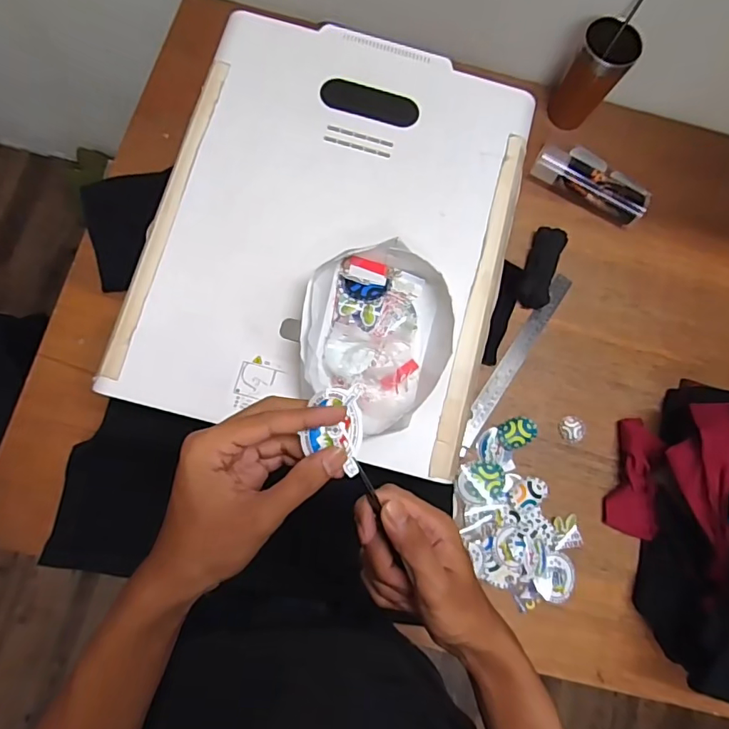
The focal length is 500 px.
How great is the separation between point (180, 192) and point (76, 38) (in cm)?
152.6

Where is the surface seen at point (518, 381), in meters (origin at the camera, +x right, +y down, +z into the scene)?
(0.227, 0.025, 0.740)

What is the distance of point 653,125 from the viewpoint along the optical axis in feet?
2.617

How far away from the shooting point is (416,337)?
566mm

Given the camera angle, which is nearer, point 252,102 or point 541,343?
point 252,102

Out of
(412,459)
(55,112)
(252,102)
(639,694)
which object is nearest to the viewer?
(412,459)

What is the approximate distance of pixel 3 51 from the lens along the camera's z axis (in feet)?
5.205

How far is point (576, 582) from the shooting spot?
2.295ft

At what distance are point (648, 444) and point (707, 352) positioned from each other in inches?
7.58

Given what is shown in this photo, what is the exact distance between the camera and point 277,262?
0.568 m

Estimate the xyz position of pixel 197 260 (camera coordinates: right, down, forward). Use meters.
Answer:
(-0.186, -0.115, 0.561)

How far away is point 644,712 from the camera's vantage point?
1386mm

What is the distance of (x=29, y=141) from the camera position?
5.692 feet

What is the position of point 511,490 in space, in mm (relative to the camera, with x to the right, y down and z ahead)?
(205, 176, 705)

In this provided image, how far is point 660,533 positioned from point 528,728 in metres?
0.451

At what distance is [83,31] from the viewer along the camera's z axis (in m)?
1.626

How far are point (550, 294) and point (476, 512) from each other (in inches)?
13.43

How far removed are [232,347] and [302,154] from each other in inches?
9.64

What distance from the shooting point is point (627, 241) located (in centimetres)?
80.3

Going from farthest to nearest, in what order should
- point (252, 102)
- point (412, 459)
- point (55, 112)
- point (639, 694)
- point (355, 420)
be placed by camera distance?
point (55, 112) > point (639, 694) > point (252, 102) > point (412, 459) > point (355, 420)

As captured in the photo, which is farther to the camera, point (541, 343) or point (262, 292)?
point (541, 343)

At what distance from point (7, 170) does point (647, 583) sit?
6.780 feet
